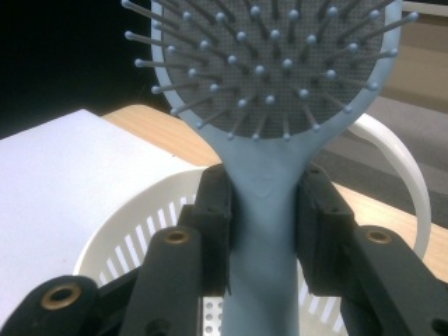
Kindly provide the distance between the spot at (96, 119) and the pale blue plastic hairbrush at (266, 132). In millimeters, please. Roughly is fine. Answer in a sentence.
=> Measured in 3D, the distance from the spot at (96, 119) to the pale blue plastic hairbrush at (266, 132) is 419 millimeters.
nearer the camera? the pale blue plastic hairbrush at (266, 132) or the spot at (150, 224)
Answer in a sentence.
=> When the pale blue plastic hairbrush at (266, 132) and the spot at (150, 224) are compared by distance to the camera, the closer is the pale blue plastic hairbrush at (266, 132).
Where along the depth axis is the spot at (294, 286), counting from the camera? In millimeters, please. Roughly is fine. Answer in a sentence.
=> From the viewpoint of this photo, the spot at (294, 286) is 96 millimeters away.
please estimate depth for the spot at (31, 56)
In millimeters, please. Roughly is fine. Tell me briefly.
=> The spot at (31, 56) sits 679 millimeters from the camera.
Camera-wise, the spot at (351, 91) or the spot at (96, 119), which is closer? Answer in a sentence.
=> Weighing the spot at (351, 91) against the spot at (96, 119) for camera distance, the nearer is the spot at (351, 91).
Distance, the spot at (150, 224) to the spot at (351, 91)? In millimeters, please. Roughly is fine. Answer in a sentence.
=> distance from the spot at (150, 224) to the spot at (351, 91) is roughly 135 millimeters
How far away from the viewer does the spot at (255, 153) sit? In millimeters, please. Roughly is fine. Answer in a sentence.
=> By my estimate, the spot at (255, 153) is 87 millimeters from the camera.
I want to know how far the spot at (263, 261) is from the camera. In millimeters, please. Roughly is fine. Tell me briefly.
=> The spot at (263, 261) is at a depth of 91 millimeters.
